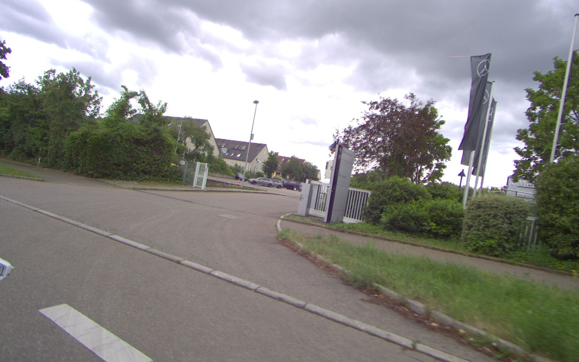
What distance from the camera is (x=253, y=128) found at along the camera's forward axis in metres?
27.1

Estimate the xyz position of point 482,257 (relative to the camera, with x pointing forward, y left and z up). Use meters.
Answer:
(8.56, -5.53, -1.90)

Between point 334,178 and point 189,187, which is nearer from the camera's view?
point 334,178

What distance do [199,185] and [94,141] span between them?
7.20 m

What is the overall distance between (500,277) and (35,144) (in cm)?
3073

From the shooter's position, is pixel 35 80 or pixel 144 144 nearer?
pixel 144 144

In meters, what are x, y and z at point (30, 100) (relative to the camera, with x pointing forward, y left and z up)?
(23.66, 20.72, 6.74)

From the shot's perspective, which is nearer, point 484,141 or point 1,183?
point 1,183

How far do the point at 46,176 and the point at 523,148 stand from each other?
1077 inches

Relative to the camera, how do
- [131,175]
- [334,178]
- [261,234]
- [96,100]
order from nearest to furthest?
[261,234] → [334,178] → [131,175] → [96,100]

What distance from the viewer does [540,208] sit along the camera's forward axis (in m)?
9.05

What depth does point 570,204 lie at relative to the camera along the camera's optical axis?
783 cm

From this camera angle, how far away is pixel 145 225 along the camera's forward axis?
789cm

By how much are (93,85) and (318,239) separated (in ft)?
73.3

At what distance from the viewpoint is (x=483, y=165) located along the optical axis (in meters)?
18.4

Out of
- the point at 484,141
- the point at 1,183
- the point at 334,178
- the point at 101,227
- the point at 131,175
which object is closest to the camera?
the point at 101,227

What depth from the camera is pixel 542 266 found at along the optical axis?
7890 millimetres

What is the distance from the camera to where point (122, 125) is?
20429 mm

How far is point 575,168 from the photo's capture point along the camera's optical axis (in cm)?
828

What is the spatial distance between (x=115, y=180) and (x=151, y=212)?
12.3m

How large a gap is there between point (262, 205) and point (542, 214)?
42.3 ft

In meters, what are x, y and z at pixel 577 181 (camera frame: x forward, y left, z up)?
(8.91, -8.57, 0.22)

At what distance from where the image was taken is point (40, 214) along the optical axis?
7.67m
